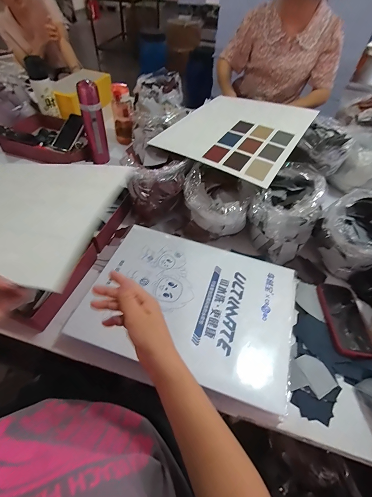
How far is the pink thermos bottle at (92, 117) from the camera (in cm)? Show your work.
Endpoints: (85, 79), (102, 164)
Real size ≈ 27.6 cm
Size in the image = √((102 - 85)² + (164 - 79)²) = 87 px
Focal length ≈ 260 px
Distance from the camera = focal length · real size / size in the image = 260 · 27.6 / 87 = 82.5 cm
